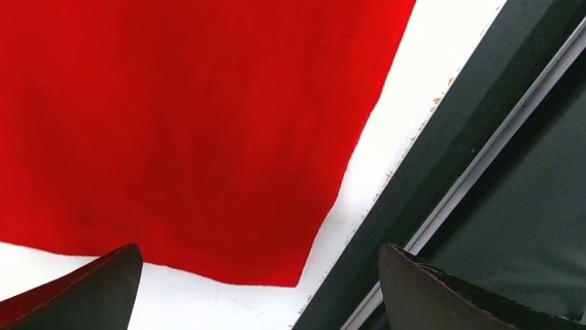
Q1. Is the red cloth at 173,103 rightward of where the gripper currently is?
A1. no

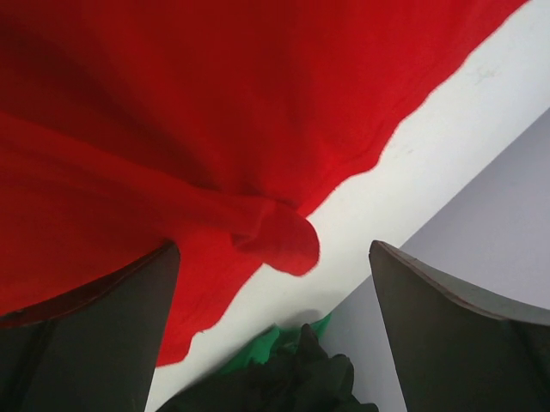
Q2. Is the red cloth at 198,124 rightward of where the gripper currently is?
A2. no

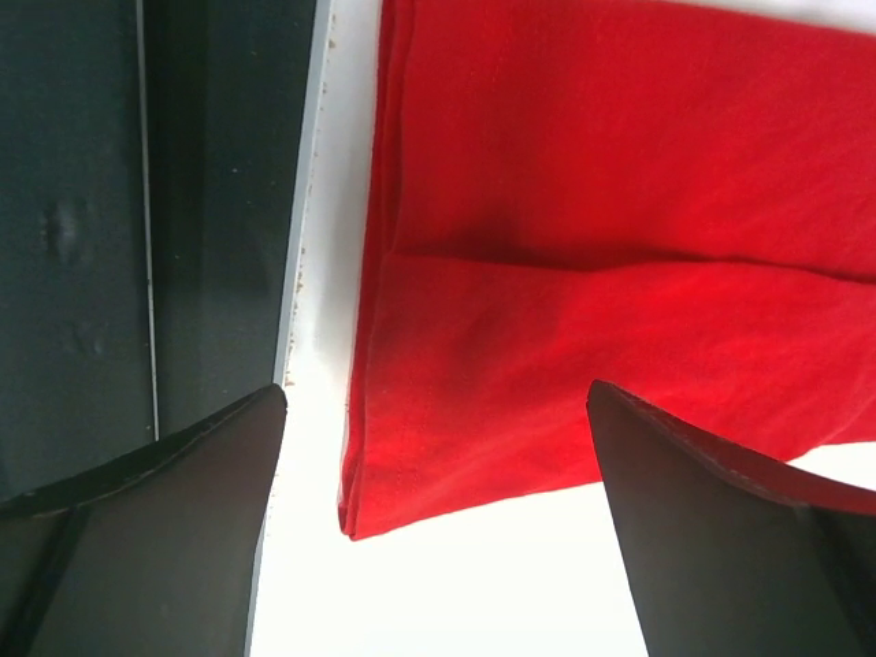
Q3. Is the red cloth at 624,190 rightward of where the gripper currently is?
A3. yes

